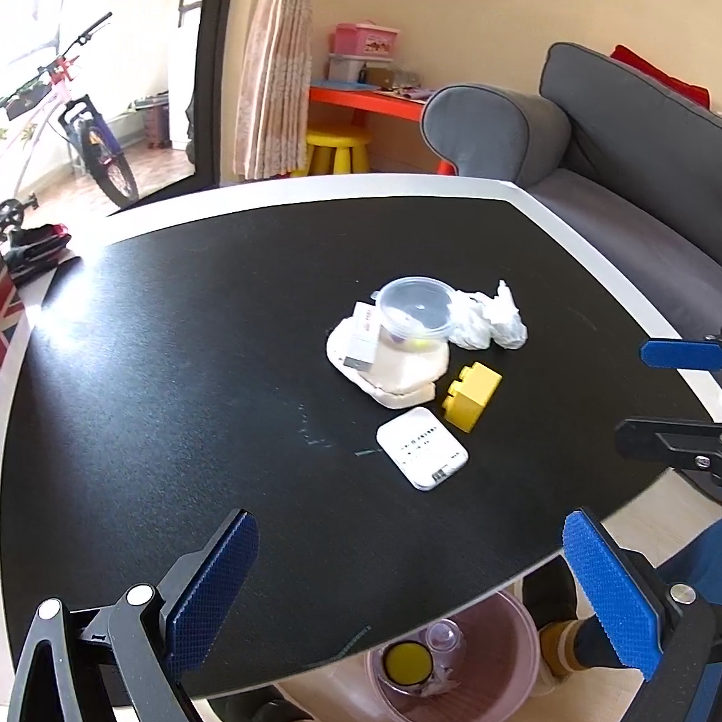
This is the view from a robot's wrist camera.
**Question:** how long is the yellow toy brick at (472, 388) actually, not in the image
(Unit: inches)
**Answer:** 1.7 inches

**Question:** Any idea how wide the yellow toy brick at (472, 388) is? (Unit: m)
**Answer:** 0.025 meters

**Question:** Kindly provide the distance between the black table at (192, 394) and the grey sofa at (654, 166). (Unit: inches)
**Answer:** 47.3 inches

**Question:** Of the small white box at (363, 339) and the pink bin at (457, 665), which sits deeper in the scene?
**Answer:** the pink bin

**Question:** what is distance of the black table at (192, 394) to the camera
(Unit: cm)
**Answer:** 22.1 centimeters

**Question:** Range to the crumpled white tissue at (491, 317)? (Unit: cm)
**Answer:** 26.1 centimeters

